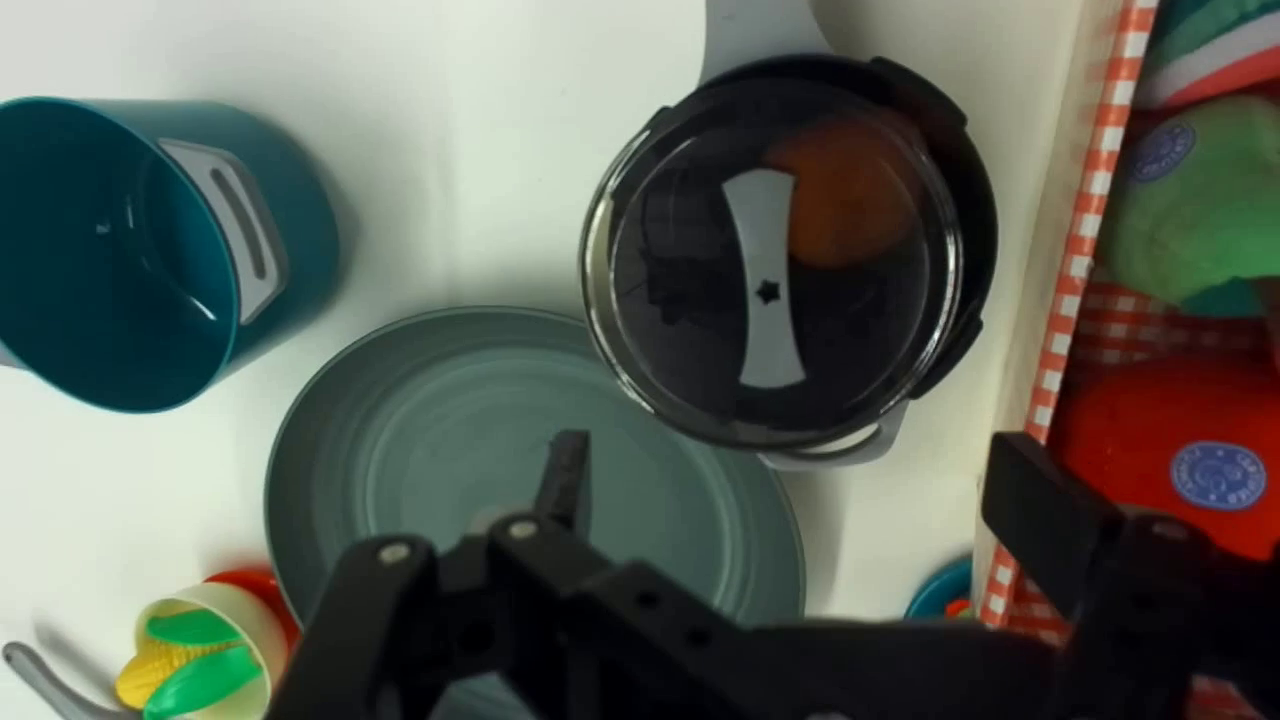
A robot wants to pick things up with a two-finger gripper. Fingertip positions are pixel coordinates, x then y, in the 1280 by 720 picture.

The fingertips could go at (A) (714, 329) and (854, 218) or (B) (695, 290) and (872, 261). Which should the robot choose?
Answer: B

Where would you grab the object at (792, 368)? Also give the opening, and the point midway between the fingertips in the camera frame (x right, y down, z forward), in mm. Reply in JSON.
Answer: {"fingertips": [[711, 290], [855, 275]], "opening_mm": 42, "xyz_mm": [42, -24, 220]}

